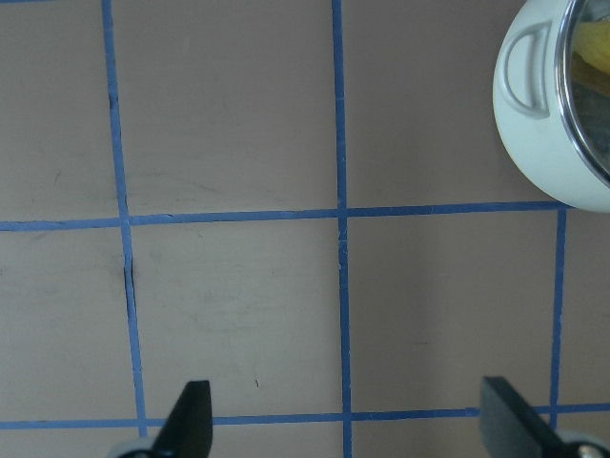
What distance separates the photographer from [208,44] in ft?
1.523

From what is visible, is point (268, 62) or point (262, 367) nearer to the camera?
point (268, 62)

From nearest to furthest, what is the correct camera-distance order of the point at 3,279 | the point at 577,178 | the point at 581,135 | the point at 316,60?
the point at 581,135 → the point at 577,178 → the point at 316,60 → the point at 3,279

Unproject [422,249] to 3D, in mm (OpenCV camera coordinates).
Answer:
(126, 24, 489)

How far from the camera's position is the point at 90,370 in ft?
1.671

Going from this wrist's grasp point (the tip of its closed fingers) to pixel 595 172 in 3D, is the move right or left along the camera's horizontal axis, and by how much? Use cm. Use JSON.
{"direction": "right", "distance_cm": 21.5}

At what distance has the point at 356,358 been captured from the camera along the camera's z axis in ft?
1.656

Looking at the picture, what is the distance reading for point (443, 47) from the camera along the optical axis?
462mm

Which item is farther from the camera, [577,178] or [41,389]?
[41,389]

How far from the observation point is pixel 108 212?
0.487 metres

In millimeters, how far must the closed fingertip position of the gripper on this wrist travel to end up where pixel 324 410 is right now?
385

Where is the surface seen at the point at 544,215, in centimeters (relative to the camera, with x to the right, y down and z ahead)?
(25.8, -1.4, 48.3)

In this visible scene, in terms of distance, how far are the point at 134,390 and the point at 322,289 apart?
0.249 m

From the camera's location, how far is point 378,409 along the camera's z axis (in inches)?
20.16

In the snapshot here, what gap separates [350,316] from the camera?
49.9 cm

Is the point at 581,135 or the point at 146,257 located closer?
the point at 581,135

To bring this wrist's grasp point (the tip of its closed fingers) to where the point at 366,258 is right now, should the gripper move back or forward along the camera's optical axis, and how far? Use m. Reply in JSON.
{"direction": "forward", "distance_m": 0.330}

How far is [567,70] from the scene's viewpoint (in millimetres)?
336

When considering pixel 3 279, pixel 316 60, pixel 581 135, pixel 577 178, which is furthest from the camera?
pixel 3 279

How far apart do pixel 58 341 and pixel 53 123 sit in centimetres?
24.5

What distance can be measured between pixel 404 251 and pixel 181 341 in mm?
272

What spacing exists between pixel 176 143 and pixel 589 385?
0.541m

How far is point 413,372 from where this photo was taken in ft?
1.661

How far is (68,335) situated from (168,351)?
0.381 feet

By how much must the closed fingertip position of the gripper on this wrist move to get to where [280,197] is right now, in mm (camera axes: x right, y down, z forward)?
(-43, -93, 323)

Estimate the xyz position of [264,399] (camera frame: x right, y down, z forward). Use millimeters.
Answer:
(-52, 198, 512)

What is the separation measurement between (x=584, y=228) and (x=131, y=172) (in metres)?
0.502
